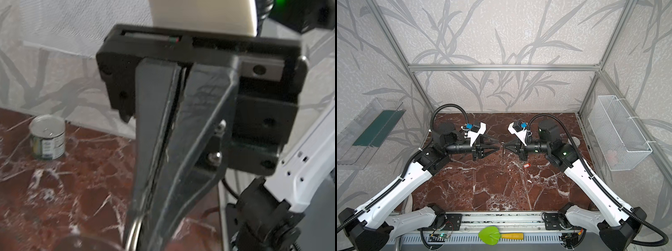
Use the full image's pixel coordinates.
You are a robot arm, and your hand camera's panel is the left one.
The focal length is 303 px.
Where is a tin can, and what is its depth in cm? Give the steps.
Location: (48, 138)
Edge pixels: (29, 137), (64, 137)
Apparent size = 64 - 29 = 35 px
Real size ≈ 6.9 cm
Depth = focal length · real size / apparent size = 303 · 6.9 / 35 = 59.7 cm
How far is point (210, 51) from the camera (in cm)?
14.3
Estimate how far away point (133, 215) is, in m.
0.114
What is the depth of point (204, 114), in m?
0.125
